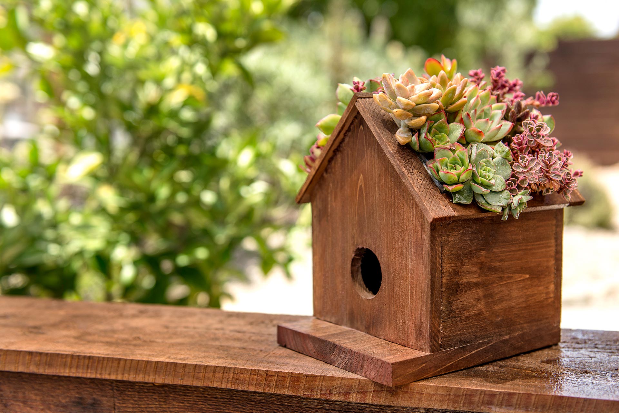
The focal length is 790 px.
Q1. Confirm or deny: the wooden birdhouse at (419, 264) is wider than 33cm. True or false?
A1. false

Q2. need distance the wooden birdhouse at (419, 264) to the birdhouse roof at (408, 167)
A rough figure will do.
A2. around 8cm

Q3. Please tell me how long the wooden birdhouse at (419, 264) is. A rough figure will do.
A3. around 24cm

Q4. Longest visible extent of the birdhouse roof? A rough figure will do.
A4. around 20cm

